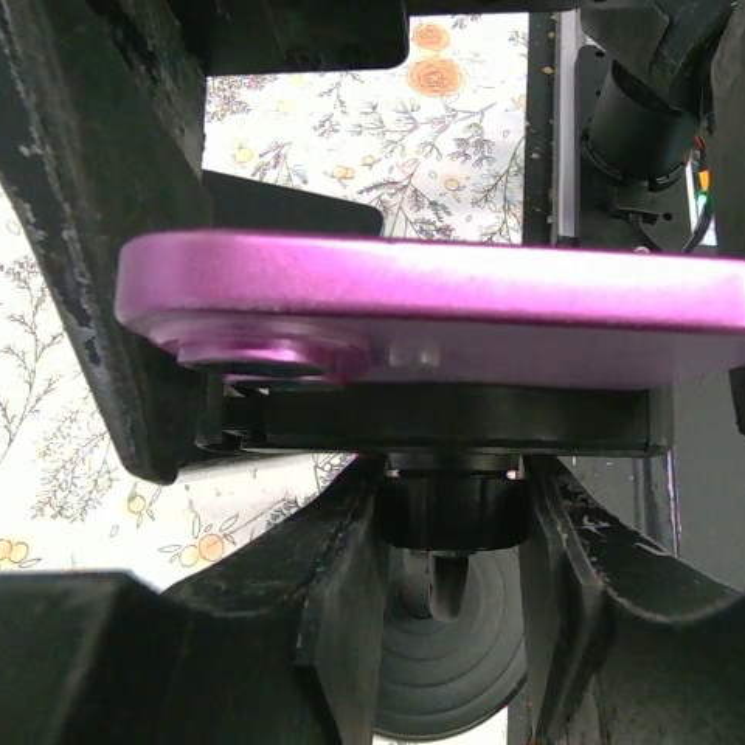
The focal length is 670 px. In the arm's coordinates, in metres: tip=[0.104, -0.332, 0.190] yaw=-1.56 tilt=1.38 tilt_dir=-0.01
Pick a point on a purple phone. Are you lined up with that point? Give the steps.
Purple phone: pixel (275, 309)
Where the gripper would land, going straight down: (434, 607)
Offset right in the picture ≈ -0.023 m
Offset up in the picture ≈ -0.023 m, after correcting for the viewing angle (in raw pixels, the point is above the landing spot)
Picture right, in the arm's axes = (cos(yaw), sin(yaw)) = (cos(-1.56), sin(-1.56)) = (0.011, -1.000)
Picture up, in the arm's axes = (-sin(yaw), cos(yaw)) = (1.000, 0.011)
Move = offset right * picture right + offset up * picture up = -0.023 * (0.011, -1.000) + (-0.023) * (1.000, 0.011) = (-0.023, 0.023) m
Target = tip + move = (0.104, -0.332) + (-0.023, 0.023) = (0.081, -0.309) m
Distance to move = sqrt((-0.023)^2 + 0.023^2) = 0.033 m
Lined up (within 0.02 m)? 0.033 >= 0.02, so no
